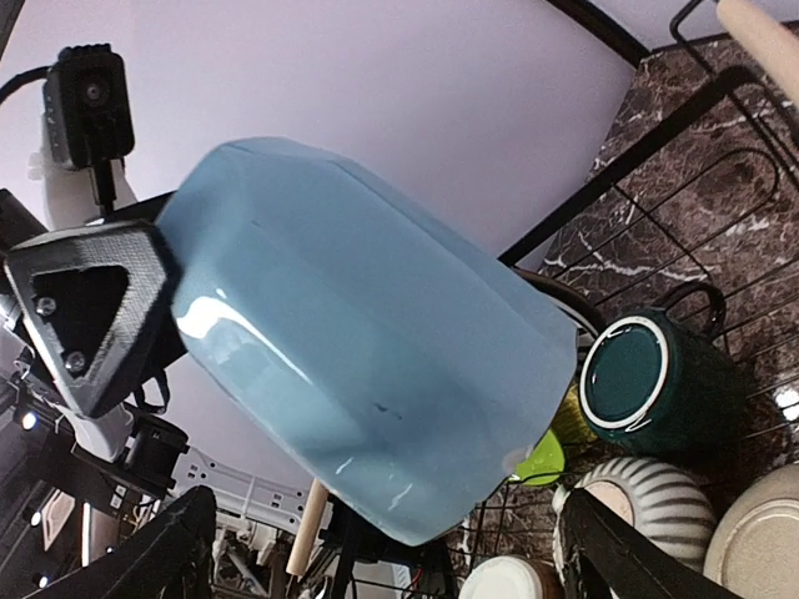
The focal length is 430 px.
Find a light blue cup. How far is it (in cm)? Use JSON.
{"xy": [397, 361], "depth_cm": 8.5}
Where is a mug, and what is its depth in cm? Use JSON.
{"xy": [662, 393], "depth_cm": 18.8}
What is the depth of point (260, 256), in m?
0.09
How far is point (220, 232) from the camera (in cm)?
9.1
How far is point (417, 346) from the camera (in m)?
0.09
